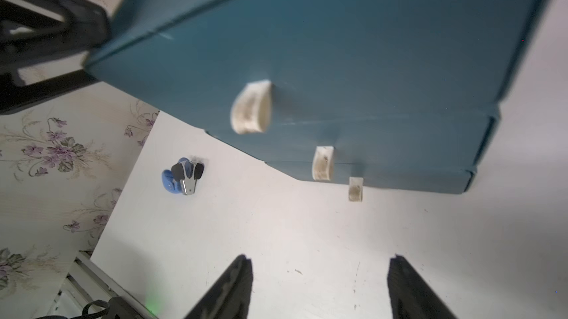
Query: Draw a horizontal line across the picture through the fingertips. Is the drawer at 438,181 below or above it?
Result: above
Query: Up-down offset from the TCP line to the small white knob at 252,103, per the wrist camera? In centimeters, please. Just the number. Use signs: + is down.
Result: -6.0
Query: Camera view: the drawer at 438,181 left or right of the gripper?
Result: right
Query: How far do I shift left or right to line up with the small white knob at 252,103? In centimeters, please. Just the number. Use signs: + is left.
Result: 2.6
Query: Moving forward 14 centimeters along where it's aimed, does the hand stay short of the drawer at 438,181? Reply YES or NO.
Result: NO
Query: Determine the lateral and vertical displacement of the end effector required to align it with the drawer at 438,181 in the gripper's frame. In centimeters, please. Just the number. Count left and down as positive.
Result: -10.0, 2.1
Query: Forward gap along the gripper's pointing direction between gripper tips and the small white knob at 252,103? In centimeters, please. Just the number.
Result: 2.5
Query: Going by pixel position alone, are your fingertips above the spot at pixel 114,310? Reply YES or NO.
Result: YES
